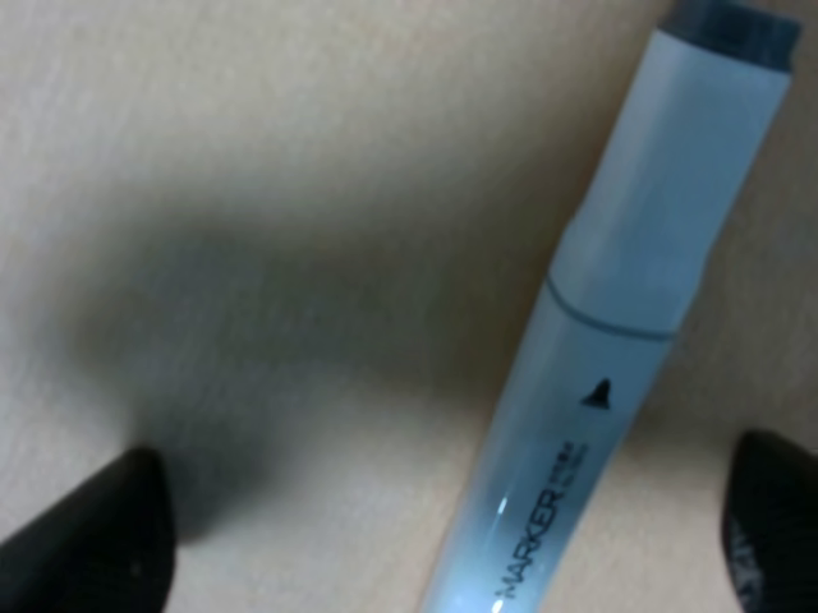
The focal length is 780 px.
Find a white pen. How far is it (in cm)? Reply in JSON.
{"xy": [711, 83], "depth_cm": 8.3}
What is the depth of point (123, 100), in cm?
9.2
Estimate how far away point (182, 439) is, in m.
0.115
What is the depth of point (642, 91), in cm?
8.7
